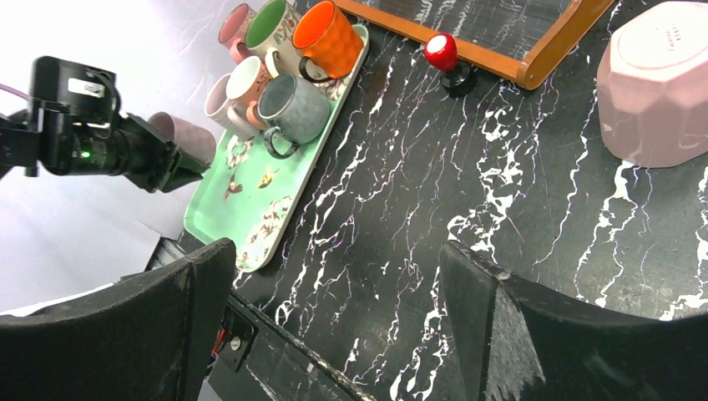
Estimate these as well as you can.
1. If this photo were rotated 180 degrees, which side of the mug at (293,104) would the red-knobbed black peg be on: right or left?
Left
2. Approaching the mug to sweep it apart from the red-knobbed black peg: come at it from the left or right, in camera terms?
Right
